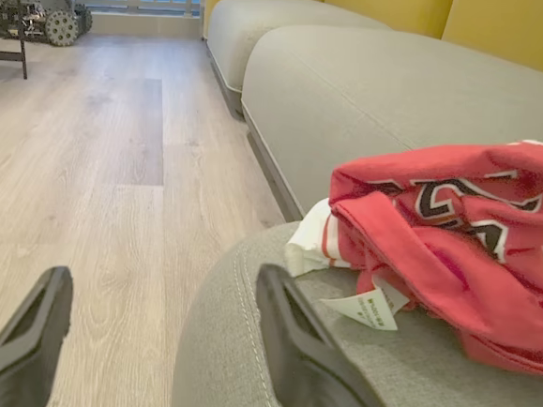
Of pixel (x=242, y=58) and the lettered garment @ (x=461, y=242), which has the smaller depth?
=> the lettered garment @ (x=461, y=242)
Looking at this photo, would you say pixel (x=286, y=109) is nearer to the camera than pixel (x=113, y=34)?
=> yes
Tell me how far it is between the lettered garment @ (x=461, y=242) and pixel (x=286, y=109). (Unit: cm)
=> approximately 86.3 cm
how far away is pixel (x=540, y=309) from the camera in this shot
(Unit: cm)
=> approximately 24.5 cm
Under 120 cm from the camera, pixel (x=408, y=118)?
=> yes
